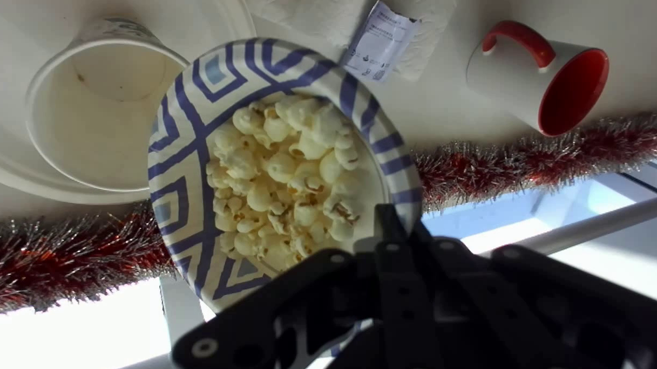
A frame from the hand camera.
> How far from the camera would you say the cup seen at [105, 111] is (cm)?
Maybe 27.8 centimeters.
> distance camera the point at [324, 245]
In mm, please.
About 190 millimeters.
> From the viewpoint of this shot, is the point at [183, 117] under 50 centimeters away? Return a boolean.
True
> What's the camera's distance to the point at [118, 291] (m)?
The point at [118, 291] sits about 0.337 meters away.
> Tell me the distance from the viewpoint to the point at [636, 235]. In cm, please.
Approximately 68.2 centimeters.
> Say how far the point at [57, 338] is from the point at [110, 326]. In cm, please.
Close to 6.0 centimeters.
